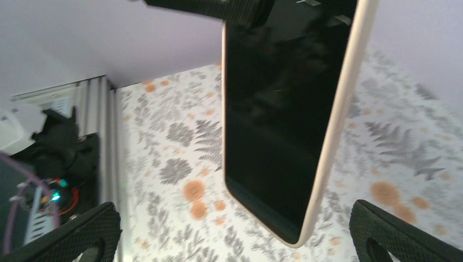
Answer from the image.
Camera view: the frosted beige case at (363, 16) left or right of the gripper?
a) left b) right

b) right

Give the along-axis distance from the fingertip plane to the phone at (293, 57).
a) 3.9 centimeters b) 2.4 centimeters

a) 3.9 centimeters

Would moving the gripper 3.6 centimeters in its pointing direction leave it still before the frosted beige case at (363, 16)?
a) No b) Yes

a) No

In the gripper's camera frame: up or down to point at the frosted beige case at (363, 16)?
a) up b) down

a) up

